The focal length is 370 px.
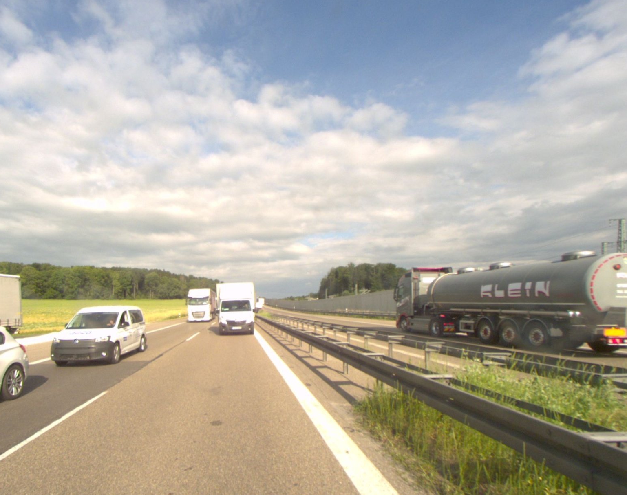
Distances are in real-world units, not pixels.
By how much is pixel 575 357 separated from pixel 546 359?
1.34 m

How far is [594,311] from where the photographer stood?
1291 centimetres

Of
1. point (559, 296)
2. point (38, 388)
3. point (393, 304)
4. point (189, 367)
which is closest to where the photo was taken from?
point (38, 388)

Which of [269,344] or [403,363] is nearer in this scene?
[403,363]

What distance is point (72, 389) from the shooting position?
6.72 metres

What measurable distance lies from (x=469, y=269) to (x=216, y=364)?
1636 centimetres

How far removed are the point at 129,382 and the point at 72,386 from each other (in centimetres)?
125

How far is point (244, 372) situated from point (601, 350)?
10.2 metres

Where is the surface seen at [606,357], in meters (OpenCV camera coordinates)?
(7.89, 3.19, 11.90)

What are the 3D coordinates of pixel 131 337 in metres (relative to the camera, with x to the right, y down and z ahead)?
(-6.06, 2.90, 11.08)

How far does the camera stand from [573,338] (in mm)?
12913

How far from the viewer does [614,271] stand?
12407 mm

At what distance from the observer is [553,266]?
588 inches

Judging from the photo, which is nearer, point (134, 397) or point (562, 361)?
point (134, 397)

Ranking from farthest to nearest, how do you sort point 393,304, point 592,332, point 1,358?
point 393,304
point 592,332
point 1,358

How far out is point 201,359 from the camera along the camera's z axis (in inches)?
444

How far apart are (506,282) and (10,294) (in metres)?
25.7

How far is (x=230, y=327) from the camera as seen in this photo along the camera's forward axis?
19.6m

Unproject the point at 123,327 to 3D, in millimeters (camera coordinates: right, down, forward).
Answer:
(-6515, 2629, 11397)

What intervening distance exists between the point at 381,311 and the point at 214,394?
47.7m

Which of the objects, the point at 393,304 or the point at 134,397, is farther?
the point at 393,304

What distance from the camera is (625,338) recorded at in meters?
11.8

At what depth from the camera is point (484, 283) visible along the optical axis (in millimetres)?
17748
